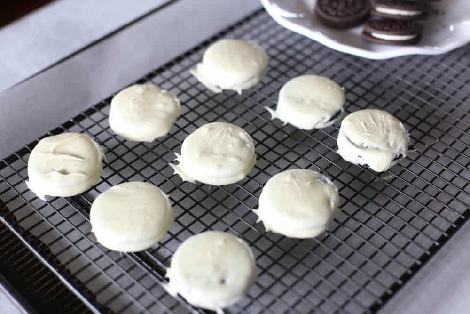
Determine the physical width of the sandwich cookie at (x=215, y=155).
Close to 4.1 centimetres.
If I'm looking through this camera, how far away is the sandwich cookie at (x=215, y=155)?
Somewhere near 51.2 centimetres.
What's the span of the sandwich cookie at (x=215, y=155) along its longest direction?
5.7 centimetres end to end.
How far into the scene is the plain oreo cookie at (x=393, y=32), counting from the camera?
Maybe 58.0 centimetres.
